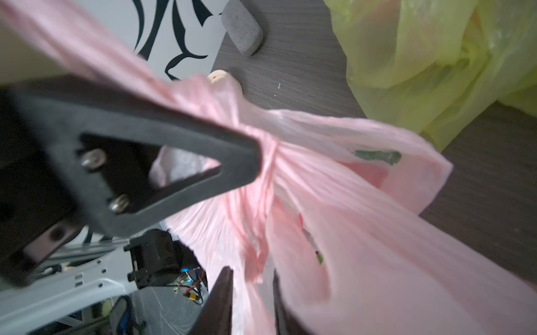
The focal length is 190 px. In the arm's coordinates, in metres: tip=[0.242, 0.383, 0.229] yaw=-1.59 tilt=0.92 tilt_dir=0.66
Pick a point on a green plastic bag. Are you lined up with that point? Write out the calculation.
Green plastic bag: pixel (439, 57)
Spot straight below the gripper: (358, 236)
Error right in the image: about 0.090 m
Error up in the image: about 0.131 m
Image right, in the arm's axes = (cos(yaw), sin(yaw)) = (cos(-1.59), sin(-1.59)) = (-0.019, -1.000)
Image up, in the arm's axes = (-sin(yaw), cos(yaw)) = (1.000, -0.019)
Move = error right * image right + error up * image up = 0.090 * (-0.019, -1.000) + 0.131 * (1.000, -0.019) = (0.129, -0.092) m
Goal = tip + move = (0.242, 0.383) + (0.129, -0.092) = (0.371, 0.291) m
Length of the move = sqrt(0.129^2 + (-0.092)^2) = 0.158 m
Lined up (within 0.02 m)? 0.158 >= 0.02, so no
